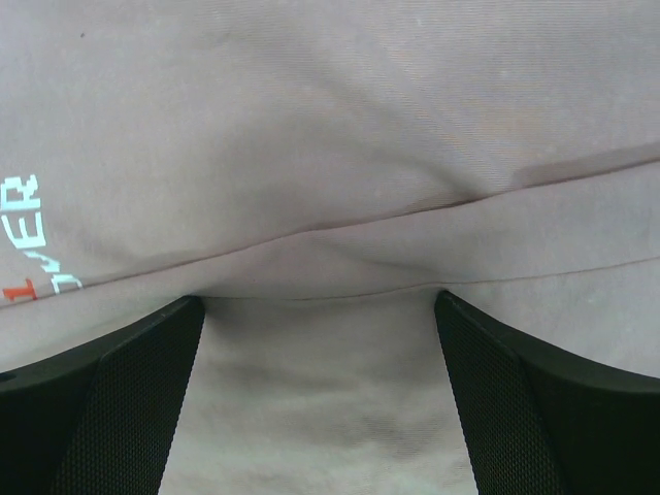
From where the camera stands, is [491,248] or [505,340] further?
[491,248]

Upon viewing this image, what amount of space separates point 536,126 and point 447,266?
5.5cm

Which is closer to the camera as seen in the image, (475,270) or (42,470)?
(42,470)

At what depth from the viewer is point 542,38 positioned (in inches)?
4.85

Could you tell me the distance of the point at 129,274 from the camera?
154 mm

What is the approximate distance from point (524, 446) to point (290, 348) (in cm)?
9.6

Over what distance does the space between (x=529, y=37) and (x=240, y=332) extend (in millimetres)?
143

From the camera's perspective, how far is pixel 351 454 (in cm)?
17.7

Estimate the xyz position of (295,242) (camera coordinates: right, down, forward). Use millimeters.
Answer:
(-14, -2, 147)

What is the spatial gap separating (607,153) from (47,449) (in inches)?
6.61

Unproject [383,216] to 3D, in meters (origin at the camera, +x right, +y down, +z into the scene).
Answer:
(0.018, -0.012, 0.143)

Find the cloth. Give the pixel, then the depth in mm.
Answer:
(330,155), 137 mm

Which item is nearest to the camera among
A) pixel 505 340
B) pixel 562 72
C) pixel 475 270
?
pixel 505 340

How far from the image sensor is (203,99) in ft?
0.44

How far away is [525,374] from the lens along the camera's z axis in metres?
0.08

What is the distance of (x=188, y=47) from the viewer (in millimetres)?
129

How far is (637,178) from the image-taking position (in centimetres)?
13.4

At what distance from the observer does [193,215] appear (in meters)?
0.15
